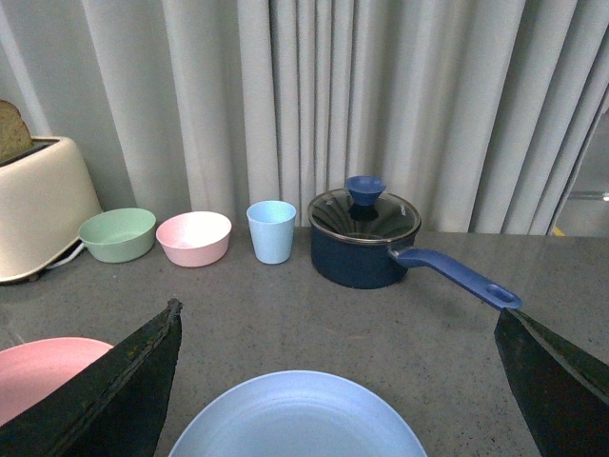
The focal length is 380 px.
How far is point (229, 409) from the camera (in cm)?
35.6
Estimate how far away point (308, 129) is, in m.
0.596
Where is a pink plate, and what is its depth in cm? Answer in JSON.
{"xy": [34, 367], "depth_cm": 39.6}
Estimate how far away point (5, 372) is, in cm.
38.4
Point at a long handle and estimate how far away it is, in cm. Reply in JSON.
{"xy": [411, 257], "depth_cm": 47.3}
